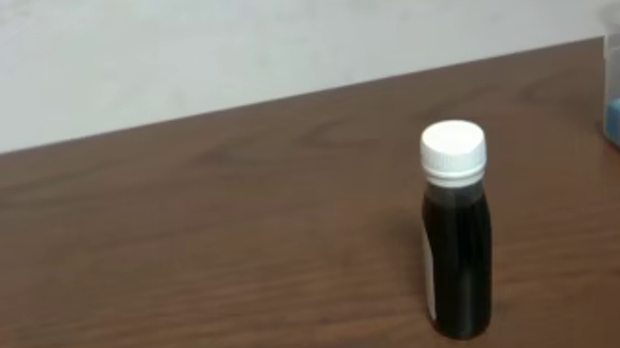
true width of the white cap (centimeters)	3.0
